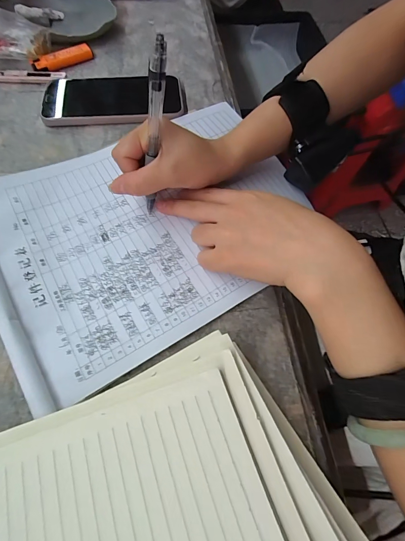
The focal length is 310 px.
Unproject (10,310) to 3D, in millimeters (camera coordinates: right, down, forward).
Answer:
(-140, 28, 217)

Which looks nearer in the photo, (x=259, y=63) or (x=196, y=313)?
(x=196, y=313)

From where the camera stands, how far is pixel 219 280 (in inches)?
10.22

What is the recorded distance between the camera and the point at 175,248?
0.267m

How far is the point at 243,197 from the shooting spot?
0.783 ft

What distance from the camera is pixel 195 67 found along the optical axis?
38.7cm

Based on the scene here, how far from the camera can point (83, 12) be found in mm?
411

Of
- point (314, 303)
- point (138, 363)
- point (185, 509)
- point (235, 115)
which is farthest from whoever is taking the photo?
point (235, 115)

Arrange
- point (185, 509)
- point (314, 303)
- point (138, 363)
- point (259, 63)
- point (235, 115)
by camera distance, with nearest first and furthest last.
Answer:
point (185, 509), point (314, 303), point (138, 363), point (235, 115), point (259, 63)

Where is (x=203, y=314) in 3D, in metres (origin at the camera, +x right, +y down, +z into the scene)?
(-0.001, 0.032, 0.247)

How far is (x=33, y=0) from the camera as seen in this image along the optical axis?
39.6 centimetres

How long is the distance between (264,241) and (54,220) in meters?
0.183

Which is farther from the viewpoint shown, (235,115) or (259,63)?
(259,63)

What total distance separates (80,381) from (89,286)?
7.0cm

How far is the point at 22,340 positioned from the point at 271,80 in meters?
1.091

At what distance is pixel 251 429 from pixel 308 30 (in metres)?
1.165

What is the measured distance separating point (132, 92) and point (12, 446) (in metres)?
0.352

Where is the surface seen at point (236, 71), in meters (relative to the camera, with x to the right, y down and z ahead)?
(0.107, -0.652, 0.963)

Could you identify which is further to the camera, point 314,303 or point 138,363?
point 138,363

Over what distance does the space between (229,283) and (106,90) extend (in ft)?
0.905

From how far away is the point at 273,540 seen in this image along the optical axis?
166mm

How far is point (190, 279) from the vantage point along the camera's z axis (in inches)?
10.13

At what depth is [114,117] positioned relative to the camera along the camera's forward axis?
0.323 meters
